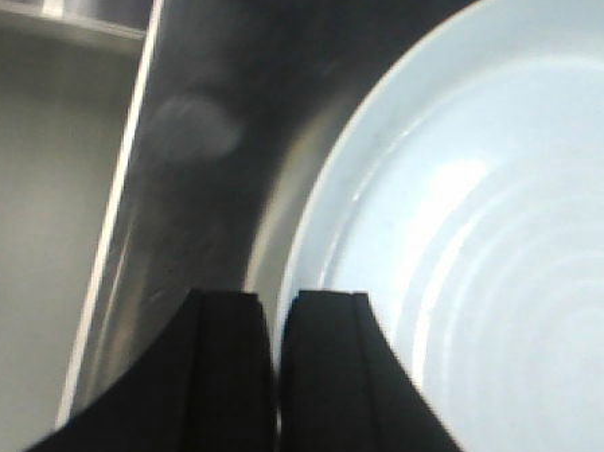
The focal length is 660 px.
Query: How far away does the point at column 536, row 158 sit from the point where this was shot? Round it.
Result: 7 in from the camera.
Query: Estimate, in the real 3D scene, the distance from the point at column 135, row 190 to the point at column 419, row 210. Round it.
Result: approx 3 in
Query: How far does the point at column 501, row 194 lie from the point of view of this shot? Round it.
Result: Depth: 7 in.
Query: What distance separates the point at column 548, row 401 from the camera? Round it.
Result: The camera is 7 in from the point at column 548, row 401.
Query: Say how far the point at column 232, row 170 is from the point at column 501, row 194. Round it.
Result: Estimated: 3 in.
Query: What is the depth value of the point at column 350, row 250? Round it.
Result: Around 7 in.
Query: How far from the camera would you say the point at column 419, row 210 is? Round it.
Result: 7 in or so.
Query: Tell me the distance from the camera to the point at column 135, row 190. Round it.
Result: Roughly 7 in.
